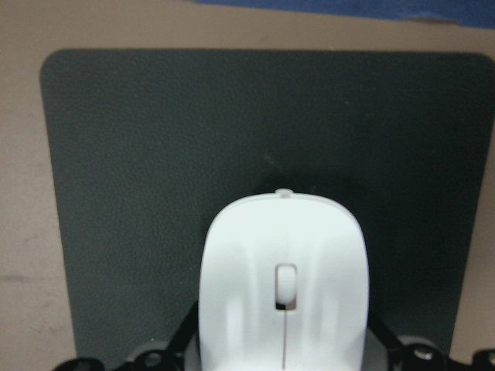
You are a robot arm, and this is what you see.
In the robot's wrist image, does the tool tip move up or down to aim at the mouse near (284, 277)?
up
